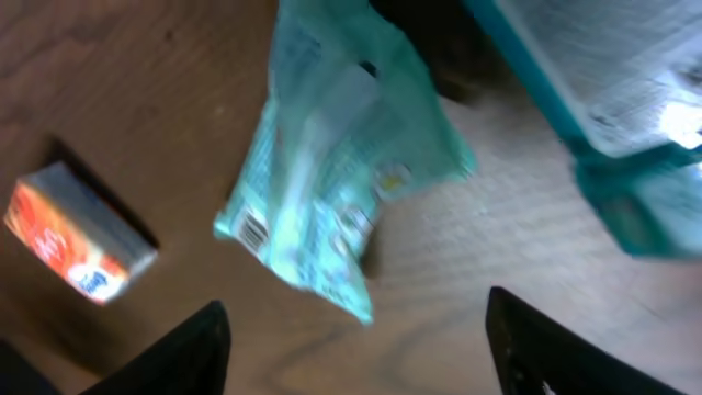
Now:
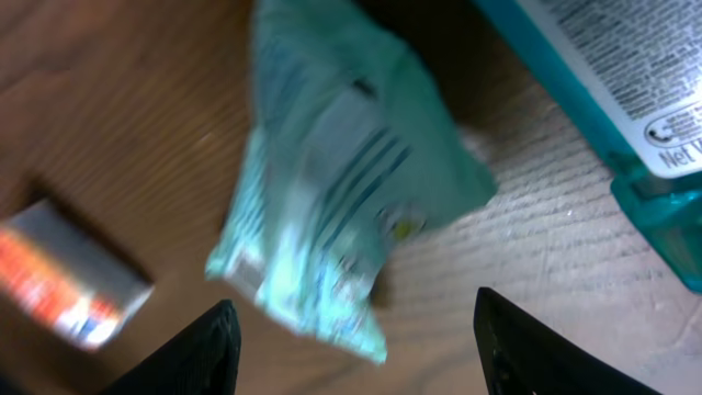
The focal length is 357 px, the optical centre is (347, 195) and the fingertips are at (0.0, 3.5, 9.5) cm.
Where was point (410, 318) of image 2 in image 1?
[397, 287]
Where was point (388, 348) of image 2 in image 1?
[376, 312]
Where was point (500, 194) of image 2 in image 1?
[479, 174]
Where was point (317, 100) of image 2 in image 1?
[327, 74]
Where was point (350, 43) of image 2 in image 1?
[358, 29]
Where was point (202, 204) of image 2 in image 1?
[211, 173]
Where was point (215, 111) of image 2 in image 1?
[231, 86]
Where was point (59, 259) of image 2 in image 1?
[73, 216]
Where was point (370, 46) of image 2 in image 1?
[374, 33]
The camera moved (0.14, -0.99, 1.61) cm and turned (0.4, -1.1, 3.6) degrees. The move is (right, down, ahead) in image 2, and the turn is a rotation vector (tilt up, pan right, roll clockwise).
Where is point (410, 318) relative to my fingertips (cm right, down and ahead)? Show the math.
Match in image 1: (397, 287)
Lens distortion: small
With the camera's turn undone = (397, 287) rotated by (-0.4, 1.1, -3.6) degrees = (410, 286)
Disparity in y = 286 - 318 = -32 px
Pixels from centre = 286 - 195 = 91 px
Depth = (focal length * move down - pixels from centre * move ahead) / disparity = (357 * (-0.99) - 91 * 1.61) / (-32) = (-353.43 - 146.51) / (-32) = -499.94 / (-32) = 15.6 cm
Right of the camera = (x - centre x) * depth / focal length = (410 - 347) * 15.6 / 357 = 2.8 cm
Down from the camera = (y - centre y) * depth / focal length = (318 - 195) * 15.6 / 357 = 5.4 cm
Offset = (right, down, depth) - fingertips = (2.8, 5.4, 15.6) - (0.0, 3.5, 9.5) = (2.8, 1.9, 6.1) cm
Between the fingers? no
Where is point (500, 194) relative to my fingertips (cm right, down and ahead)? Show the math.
Match in image 1: (479, 174)
Lens distortion: small
With the camera's turn undone = (479, 174) rotated by (-0.4, 1.1, -3.6) degrees = (485, 168)
Disparity in y = 168 - 194 = -26 px
Pixels from centre = 168 - 195 = -27 px
Depth = (focal length * move down - pixels from centre * move ahead) / disparity = (357 * (-0.99) - (-27) * 1.61) / (-26) = (-353.43 - (-43.47)) / (-26) = -309.96 / (-26) = 11.9 cm
Right of the camera = (x - centre x) * depth / focal length = (500 - 347) * 11.9 / 357 = 5.1 cm
Down from the camera = (y - centre y) * depth / focal length = (194 - 195) * 11.9 / 357 = 0.0 cm
Offset = (right, down, depth) - fingertips = (5.1, 0.0, 11.9) - (0.0, 3.5, 9.5) = (5.1, -3.5, 2.4) cm
Between the fingers? no
